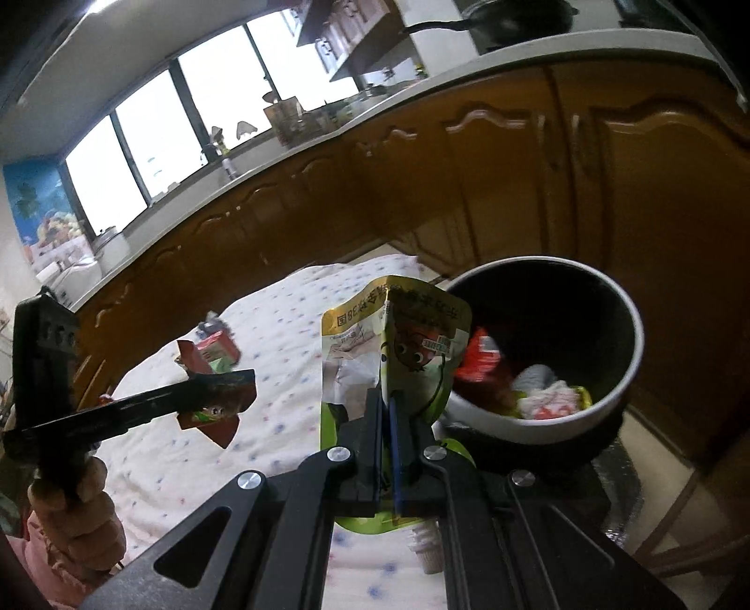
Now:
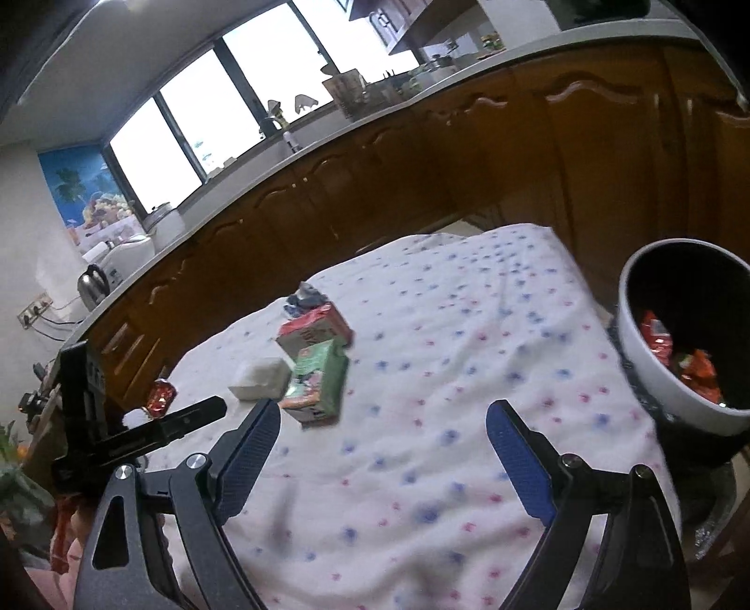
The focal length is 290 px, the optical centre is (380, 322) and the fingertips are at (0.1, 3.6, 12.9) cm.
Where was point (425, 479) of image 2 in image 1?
[261, 457]
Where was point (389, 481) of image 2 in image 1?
[240, 459]
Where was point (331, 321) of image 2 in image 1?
[221, 344]
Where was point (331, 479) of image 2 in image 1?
[211, 460]
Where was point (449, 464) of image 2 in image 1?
[276, 447]
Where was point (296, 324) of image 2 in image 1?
[199, 347]
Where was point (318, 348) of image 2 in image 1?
[211, 366]
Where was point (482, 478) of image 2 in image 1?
[293, 458]
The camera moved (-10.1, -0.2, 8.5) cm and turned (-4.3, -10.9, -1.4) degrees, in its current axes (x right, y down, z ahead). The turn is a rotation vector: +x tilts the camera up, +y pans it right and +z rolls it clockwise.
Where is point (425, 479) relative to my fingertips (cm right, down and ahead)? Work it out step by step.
Match in image 1: (261, 457)
Lens distortion: too large to triangulate
Depth ≈ 17.9 cm
Right of the camera ≈ 3.1 cm
Down from the camera ≈ 11.0 cm
From the fingertips = (right, down, depth) − fingertips = (3.1, 11.0, 17.9) − (0.1, 3.6, 12.9) = (3.0, 7.4, 5.0) cm
Would closing now pinch that exact spot? no
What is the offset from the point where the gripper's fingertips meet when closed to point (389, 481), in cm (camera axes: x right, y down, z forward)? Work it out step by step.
Match in image 1: (240, 459)
Lens distortion: too large to triangulate
Depth ≈ 19.0 cm
Right of the camera ≈ 0.7 cm
Down from the camera ≈ 11.6 cm
From the fingertips = (right, down, depth) − fingertips = (0.7, 11.6, 19.0) − (0.1, 3.6, 12.9) = (0.6, 8.0, 6.1) cm
Would closing now pinch that exact spot? no
